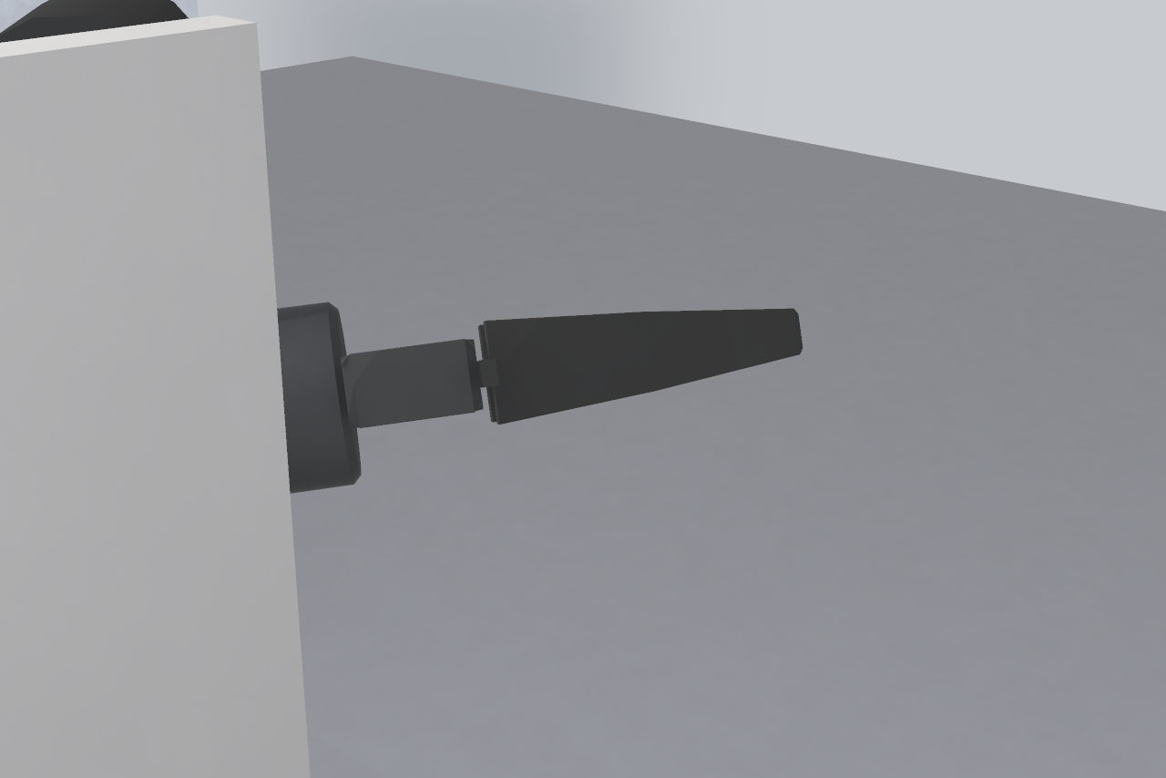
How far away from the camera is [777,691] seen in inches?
87.27

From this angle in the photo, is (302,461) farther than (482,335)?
No

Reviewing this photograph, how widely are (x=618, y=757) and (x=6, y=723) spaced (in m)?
1.689

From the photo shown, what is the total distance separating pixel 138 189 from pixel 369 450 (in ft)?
8.456

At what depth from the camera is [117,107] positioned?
41.5cm

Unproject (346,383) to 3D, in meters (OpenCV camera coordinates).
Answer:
(-0.080, -0.002, 0.522)

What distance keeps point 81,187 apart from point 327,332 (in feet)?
0.460

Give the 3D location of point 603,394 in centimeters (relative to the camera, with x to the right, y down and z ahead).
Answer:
(0.7, 0.2, 55.7)

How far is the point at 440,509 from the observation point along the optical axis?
9.016 ft

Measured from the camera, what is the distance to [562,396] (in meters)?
0.554

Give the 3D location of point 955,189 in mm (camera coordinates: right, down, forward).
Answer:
(1171, -629, 4858)

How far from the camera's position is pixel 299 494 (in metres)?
2.802

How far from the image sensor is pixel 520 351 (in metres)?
0.551

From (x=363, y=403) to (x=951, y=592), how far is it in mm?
2102

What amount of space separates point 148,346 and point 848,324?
332.0 centimetres

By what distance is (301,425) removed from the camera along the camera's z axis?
21.04 inches

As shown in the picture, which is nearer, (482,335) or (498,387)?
(498,387)

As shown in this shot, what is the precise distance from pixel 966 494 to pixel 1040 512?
137 millimetres

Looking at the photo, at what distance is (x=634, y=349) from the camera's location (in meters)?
0.559

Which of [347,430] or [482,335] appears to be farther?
[482,335]

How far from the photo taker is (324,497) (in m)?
2.789
